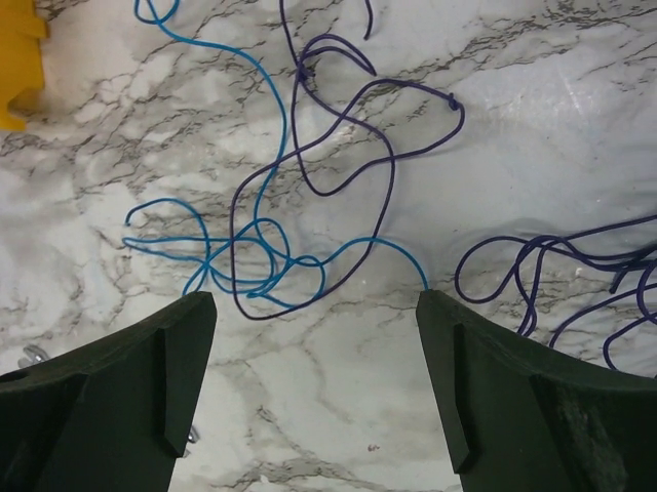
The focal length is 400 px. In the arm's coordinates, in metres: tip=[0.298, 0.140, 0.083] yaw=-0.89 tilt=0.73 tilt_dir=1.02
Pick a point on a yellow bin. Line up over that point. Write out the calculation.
Yellow bin: pixel (22, 28)
Where the gripper would land: (356, 261)
Gap right in the image ≈ -0.180 m
Gap up in the image ≈ 0.125 m
Image right, in the arm's axes = (cos(yaw), sin(yaw)) = (cos(-0.89), sin(-0.89)) = (0.629, -0.777)
Image up, in the arm's axes = (-sin(yaw), cos(yaw)) = (0.777, 0.629)
Move = gap right · image right + gap up · image up = -0.180 · (0.629, -0.777) + 0.125 · (0.777, 0.629) = (-0.016, 0.218) m
New position = tip + move = (0.298, 0.140) + (-0.016, 0.218) = (0.282, 0.358) m
Length of the move = √((-0.016)² + 0.218²) = 0.219 m
Lined up before the move (within 0.02 m)? 0.219 ≥ 0.02, so no
